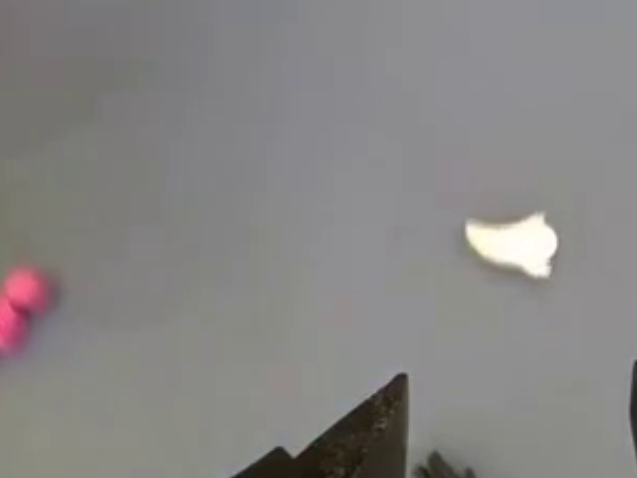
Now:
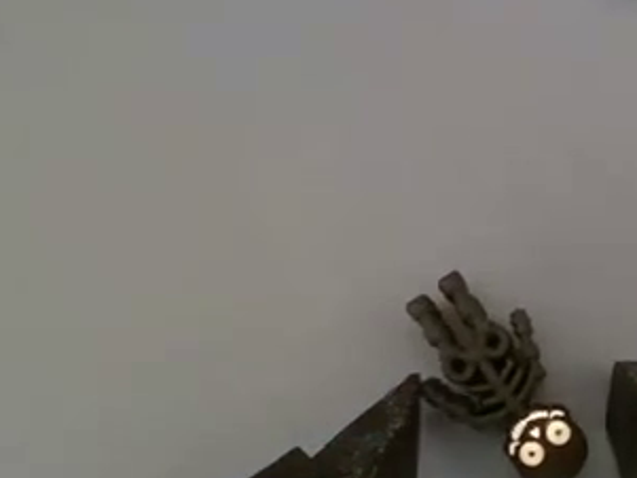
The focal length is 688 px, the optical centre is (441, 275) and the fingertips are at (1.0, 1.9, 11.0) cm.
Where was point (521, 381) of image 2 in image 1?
out of view
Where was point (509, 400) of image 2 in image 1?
out of view
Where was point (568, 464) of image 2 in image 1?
out of view
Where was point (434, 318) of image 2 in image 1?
[426, 477]
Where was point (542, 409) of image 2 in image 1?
out of view
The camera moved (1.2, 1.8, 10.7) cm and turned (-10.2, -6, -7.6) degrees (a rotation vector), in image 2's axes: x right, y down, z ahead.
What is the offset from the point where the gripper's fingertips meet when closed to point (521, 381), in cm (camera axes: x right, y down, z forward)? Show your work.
In image 1: out of view, so can't triangulate
Depth by eye ≈ 9.9 cm
Right of the camera = (x - centre x) × depth / focal length = (521 - 441) × 9.9 / 688 = 1.2 cm
Down from the camera = (y - centre y) × depth / focal length = (381 - 275) × 9.9 / 688 = 1.5 cm
From the fingertips = (right, down, depth) - fingertips = (1.2, 1.5, 9.9) - (1.0, 1.9, 11.0) = (0.2, -0.4, -1.1) cm
Between the fingers? yes
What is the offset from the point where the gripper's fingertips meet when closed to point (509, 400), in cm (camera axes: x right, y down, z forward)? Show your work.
In image 1: out of view, so can't triangulate
Depth by eye ≈ 9.8 cm
Right of the camera = (x - centre x) × depth / focal length = (509 - 441) × 9.8 / 688 = 1.0 cm
Down from the camera = (y - centre y) × depth / focal length = (400 - 275) × 9.8 / 688 = 1.8 cm
From the fingertips = (right, down, depth) - fingertips = (1.0, 1.8, 9.8) - (1.0, 1.9, 11.0) = (0.0, -0.1, -1.2) cm
Between the fingers? yes
